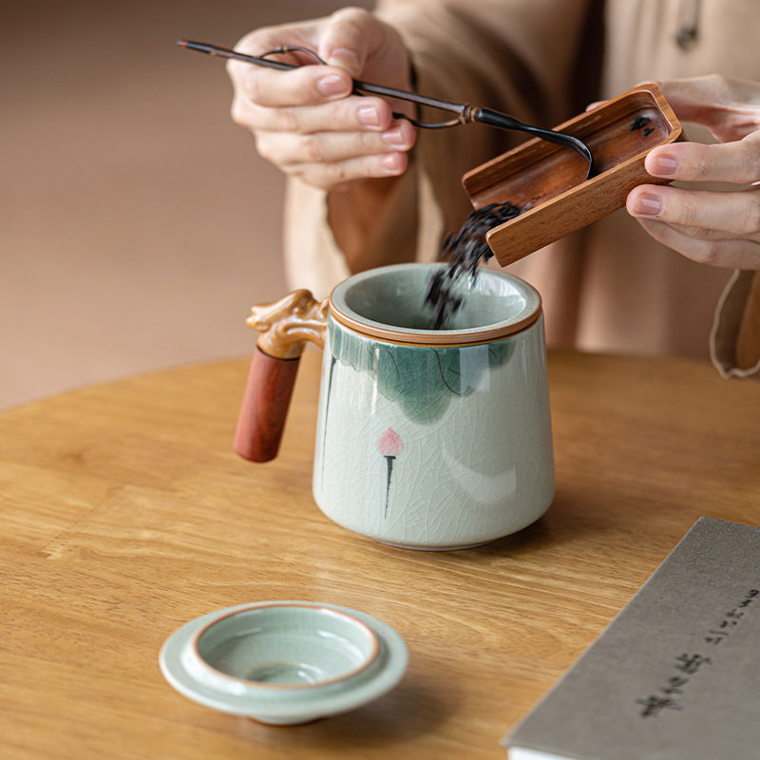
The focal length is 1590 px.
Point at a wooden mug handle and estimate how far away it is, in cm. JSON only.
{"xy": [275, 370], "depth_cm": 66.1}
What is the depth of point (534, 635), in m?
0.584
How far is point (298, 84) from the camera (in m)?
0.738
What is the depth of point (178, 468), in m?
0.698
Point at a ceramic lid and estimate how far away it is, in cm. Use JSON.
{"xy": [286, 697], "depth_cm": 51.1}
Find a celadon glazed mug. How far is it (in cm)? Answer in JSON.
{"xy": [412, 407], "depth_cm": 59.8}
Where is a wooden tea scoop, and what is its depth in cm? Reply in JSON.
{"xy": [413, 97], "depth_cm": 66.2}
